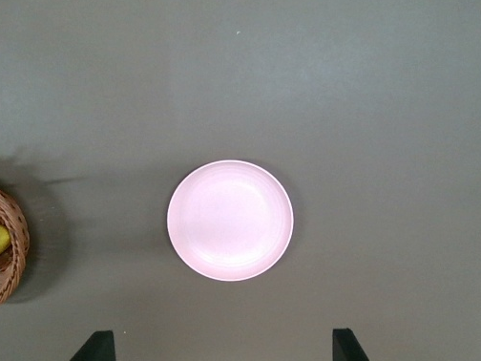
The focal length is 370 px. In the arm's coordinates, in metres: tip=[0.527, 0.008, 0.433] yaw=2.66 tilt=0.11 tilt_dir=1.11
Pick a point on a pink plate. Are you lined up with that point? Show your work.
Pink plate: at (230, 212)
Spot straight below the gripper: (237, 180)
Gap right in the image ≈ -0.012 m
Gap up in the image ≈ -0.052 m
Image right, in the arm's axes = (cos(yaw), sin(yaw)) = (cos(2.66), sin(2.66)) = (-0.886, 0.463)
Image up, in the arm's axes = (-sin(yaw), cos(yaw)) = (-0.463, -0.886)
Move = gap right × image right + gap up × image up = -0.012 × (-0.886, 0.463) + (-0.052) × (-0.463, -0.886) = (0.035, 0.041) m
New position = tip + move = (0.527, 0.008) + (0.035, 0.041) = (0.562, 0.049) m
Length of the move = √(0.035² + 0.041²) = 0.054 m
Lined up (within 0.02 m)? 0.054 ≥ 0.02, so no
